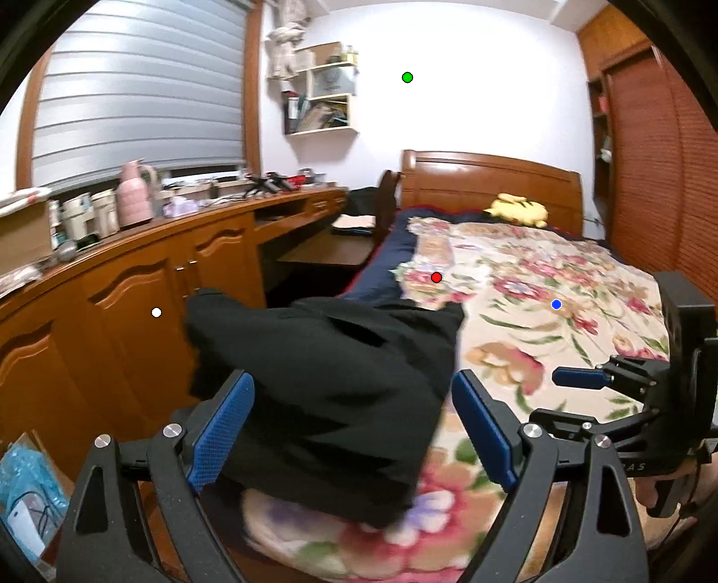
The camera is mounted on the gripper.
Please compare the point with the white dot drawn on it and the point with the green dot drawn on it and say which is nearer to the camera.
The point with the white dot drawn on it, I think.

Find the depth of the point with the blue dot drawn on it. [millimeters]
The point with the blue dot drawn on it sits about 641 mm away.

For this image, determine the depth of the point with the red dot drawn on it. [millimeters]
Depth: 854 mm.

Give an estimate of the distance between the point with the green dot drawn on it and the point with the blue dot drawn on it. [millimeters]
The distance is about 1968 mm.

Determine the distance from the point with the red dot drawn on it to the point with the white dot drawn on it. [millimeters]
Roughly 845 mm.

